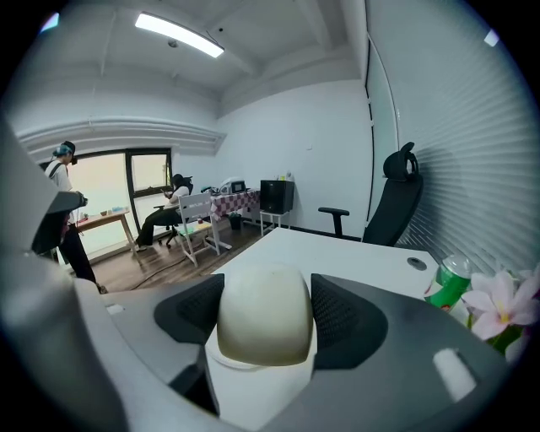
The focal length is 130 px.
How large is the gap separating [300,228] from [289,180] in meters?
0.871

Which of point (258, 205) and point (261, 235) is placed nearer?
point (261, 235)

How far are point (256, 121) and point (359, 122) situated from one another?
1779 millimetres

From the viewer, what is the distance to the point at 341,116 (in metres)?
1.422

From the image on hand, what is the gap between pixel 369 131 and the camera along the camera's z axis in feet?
4.188

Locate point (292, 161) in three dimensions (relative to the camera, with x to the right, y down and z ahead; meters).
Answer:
(0.396, -0.862, 2.015)

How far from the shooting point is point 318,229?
2.066m

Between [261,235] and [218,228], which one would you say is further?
[218,228]

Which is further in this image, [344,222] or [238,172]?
[238,172]

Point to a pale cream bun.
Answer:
(265, 313)

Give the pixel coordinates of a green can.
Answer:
[446, 283]

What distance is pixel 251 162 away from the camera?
2.448 meters

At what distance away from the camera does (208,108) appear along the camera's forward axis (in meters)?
2.434

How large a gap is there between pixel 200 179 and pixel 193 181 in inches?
7.25

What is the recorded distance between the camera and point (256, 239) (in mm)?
2095

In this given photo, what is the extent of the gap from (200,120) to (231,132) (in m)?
0.843

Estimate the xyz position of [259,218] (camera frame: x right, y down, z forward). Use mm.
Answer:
(-190, 103, 2610)

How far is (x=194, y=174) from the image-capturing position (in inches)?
105.30

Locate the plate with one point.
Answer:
(232, 363)

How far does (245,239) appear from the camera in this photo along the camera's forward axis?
210.9 centimetres
